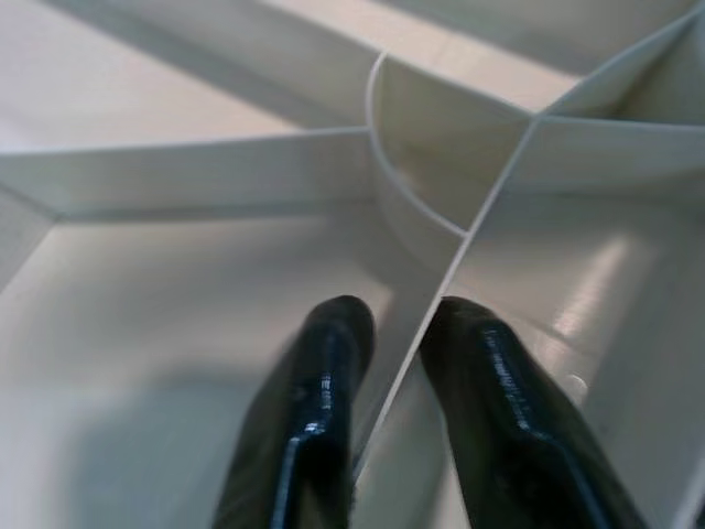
Tell me the distance from the viewpoint to the point at (x=317, y=309). Answer in cm. Answer in JSON.

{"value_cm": 9.5}

between the point at (x=144, y=218) and the point at (x=522, y=137) which is further from camera
Answer in JSON.

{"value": "point at (x=144, y=218)"}

Please estimate how far the point at (x=679, y=36) lies from the point at (x=144, y=218). Answer in cm. Answer in JSON.

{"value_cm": 15.9}

